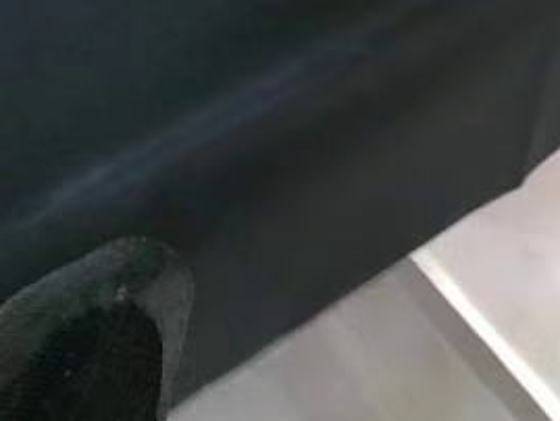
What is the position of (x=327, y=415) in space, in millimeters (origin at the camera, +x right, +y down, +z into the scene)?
(53, 211, 891)

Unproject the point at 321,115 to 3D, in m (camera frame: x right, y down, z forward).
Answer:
(0.011, -0.024, 0.218)

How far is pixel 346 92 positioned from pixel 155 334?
5.46 inches

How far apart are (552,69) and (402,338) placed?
2.192 feet

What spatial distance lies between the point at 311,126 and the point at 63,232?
0.067m

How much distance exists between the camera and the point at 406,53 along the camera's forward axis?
0.225 m

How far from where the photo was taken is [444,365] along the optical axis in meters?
0.907

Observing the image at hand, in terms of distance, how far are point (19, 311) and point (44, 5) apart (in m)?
0.135

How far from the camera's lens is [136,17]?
0.203m

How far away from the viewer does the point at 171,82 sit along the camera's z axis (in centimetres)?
19.6

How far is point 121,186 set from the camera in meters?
0.190

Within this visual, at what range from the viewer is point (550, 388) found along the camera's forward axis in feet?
2.725

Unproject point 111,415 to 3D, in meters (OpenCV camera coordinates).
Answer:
(-0.014, 0.018, 0.079)

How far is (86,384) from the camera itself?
76 mm

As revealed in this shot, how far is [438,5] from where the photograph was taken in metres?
0.224

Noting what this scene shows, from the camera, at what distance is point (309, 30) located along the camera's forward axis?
207 millimetres
